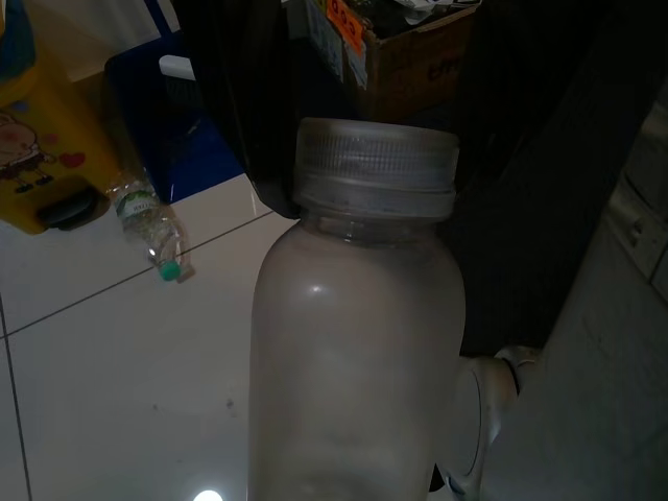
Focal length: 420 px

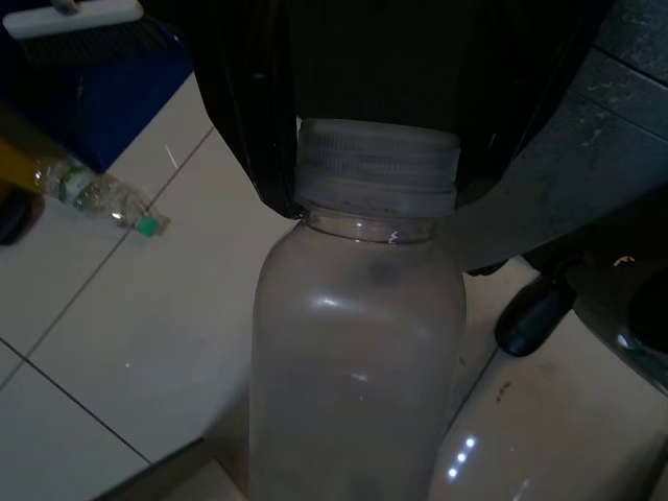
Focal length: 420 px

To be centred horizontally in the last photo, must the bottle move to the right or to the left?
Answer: right
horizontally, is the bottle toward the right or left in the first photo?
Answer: left
